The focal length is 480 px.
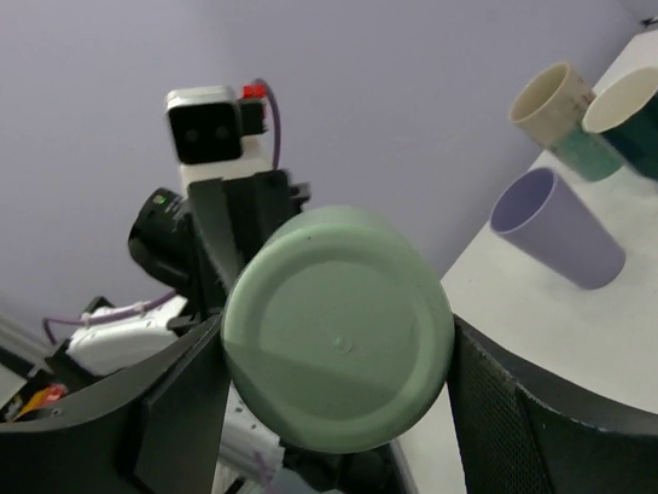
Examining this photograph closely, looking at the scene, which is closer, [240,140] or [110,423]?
[110,423]

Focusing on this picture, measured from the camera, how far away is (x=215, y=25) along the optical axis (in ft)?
2.33

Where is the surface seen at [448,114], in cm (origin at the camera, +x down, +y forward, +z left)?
(-21.9, 78.4, -19.8)

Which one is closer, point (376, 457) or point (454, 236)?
point (376, 457)

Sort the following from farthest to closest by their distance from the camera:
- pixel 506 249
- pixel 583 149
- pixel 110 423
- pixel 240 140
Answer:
1. pixel 506 249
2. pixel 583 149
3. pixel 240 140
4. pixel 110 423

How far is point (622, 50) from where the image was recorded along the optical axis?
2.594ft

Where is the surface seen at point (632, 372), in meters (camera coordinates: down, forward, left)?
(0.112, 0.410, -0.270)

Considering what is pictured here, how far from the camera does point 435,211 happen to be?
82.3 cm

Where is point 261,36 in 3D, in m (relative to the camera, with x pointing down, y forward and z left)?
(-0.316, 0.721, 0.102)

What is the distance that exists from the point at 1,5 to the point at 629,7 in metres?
0.96

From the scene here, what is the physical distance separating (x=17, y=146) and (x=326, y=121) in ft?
1.53

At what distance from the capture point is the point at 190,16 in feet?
2.30

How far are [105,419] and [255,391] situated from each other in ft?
0.18

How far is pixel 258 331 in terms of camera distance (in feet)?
0.40

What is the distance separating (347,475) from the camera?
0.56 meters

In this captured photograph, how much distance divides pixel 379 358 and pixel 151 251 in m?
0.24

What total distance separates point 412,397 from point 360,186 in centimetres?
69.3

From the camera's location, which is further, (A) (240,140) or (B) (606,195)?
(B) (606,195)

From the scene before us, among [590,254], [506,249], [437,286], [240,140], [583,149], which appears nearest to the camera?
[437,286]

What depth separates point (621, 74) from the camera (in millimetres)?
710

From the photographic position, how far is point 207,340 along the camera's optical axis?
0.387 feet

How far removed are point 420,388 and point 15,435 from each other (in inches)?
3.53

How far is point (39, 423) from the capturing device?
61 mm
